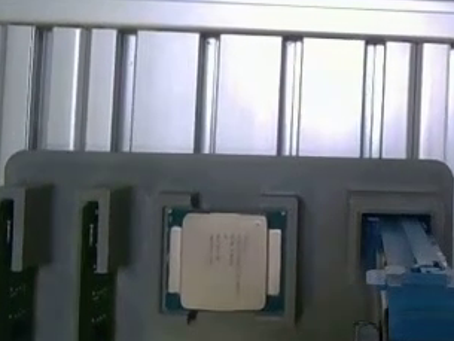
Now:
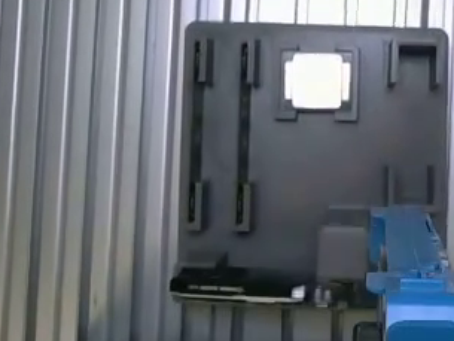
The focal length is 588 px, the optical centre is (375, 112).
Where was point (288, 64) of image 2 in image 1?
[174, 231]
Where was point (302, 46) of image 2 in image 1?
[203, 195]
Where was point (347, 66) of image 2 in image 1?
[277, 235]
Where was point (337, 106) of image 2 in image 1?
[258, 306]
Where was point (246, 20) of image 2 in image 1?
[112, 145]
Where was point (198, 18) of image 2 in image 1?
[34, 142]
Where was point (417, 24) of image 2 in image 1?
[401, 152]
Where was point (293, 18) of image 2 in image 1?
[193, 141]
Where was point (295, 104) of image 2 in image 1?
[186, 304]
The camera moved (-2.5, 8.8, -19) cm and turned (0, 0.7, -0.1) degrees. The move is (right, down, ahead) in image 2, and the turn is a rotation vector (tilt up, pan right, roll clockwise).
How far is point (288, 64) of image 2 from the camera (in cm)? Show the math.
In image 1: (174, 231)
Lens distortion: small
Without the rotation = (174, 231) rotated by (0, -0.7, 0.1) degrees = (166, 231)
Shift in y = 231 - 64 = 167 px
Pixels from centre = 231 - 112 = 119 px
Depth = (focal length · move down - pixels from centre · move ahead) / shift = (588 · 8.8 - 119 · (-19)) / 167 = (5174.4 - (-2261)) / 167 = 7435.4 / 167 = 44.5 cm
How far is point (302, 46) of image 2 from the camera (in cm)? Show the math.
In image 1: (203, 195)
Lens distortion: small
Without the rotation = (203, 195) rotated by (0, -0.7, 0.1) degrees = (195, 195)
Shift in y = 195 - 46 = 149 px
Pixels from centre = 195 - 112 = 83 px
Depth = (focal length · move down - pixels from centre · move ahead) / shift = (588 · 8.8 - 83 · (-19)) / 149 = (5174.4 - (-1577)) / 149 = 6751.4 / 149 = 45.3 cm
